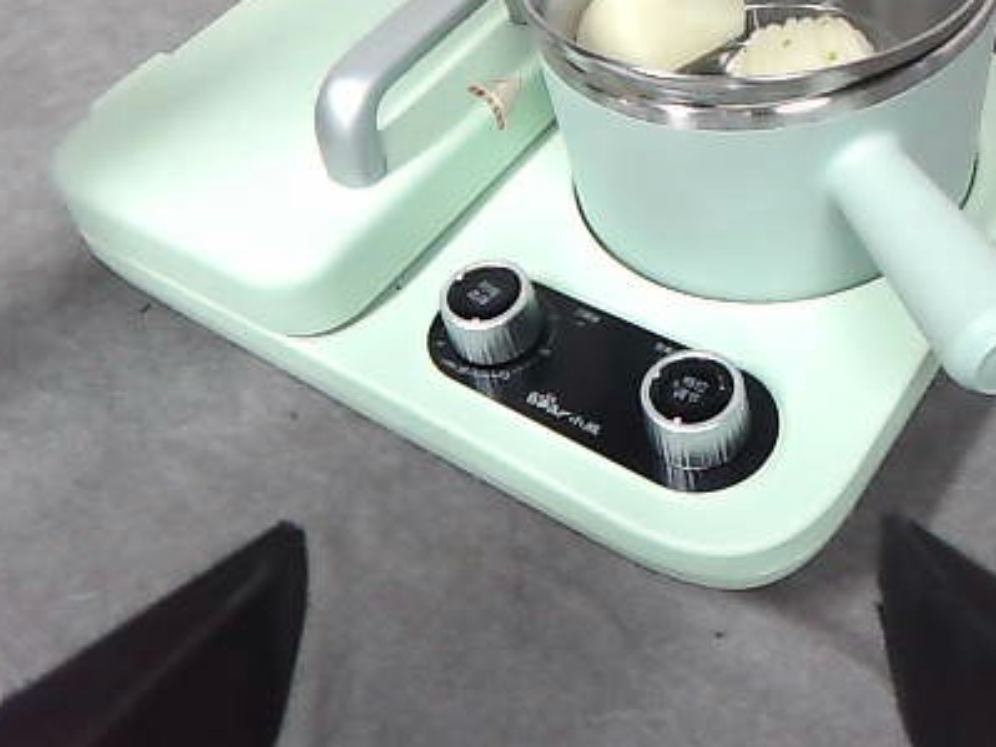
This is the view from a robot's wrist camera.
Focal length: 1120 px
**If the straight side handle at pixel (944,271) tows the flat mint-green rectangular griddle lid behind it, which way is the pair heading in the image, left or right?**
Right

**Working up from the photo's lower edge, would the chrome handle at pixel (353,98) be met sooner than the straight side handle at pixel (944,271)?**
No

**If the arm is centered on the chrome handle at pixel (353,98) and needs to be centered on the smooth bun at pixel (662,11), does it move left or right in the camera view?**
Right

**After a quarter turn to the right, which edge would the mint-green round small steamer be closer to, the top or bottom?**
Bottom

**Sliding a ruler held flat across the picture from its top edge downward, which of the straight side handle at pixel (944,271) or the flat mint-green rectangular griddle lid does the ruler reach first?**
The flat mint-green rectangular griddle lid

